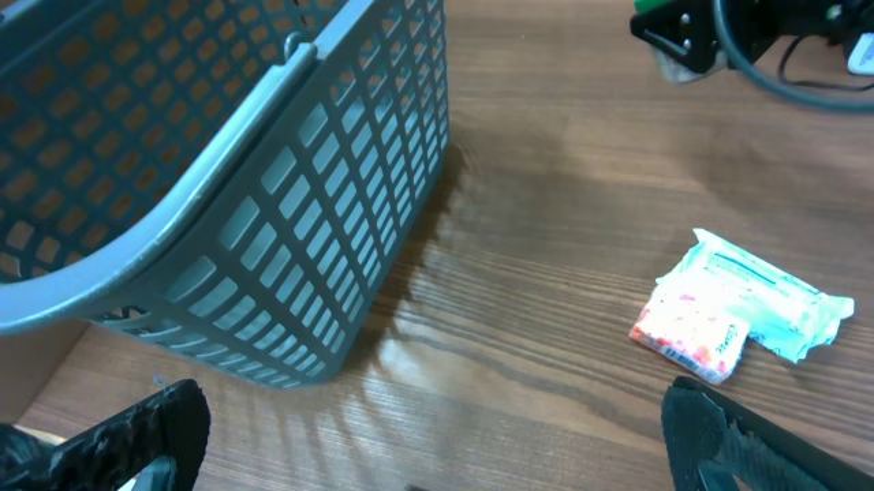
Prompt: Would the gripper still be short of the basket near (307, 131) after advancing 36 cm in the direction it points?
Response: No

Prompt: Where do I need to move, side to side and up and down, to be pointing at the basket near (307, 131) in centimetres? Number only. Positive means right and up.
Response: [-7.3, 2.1]

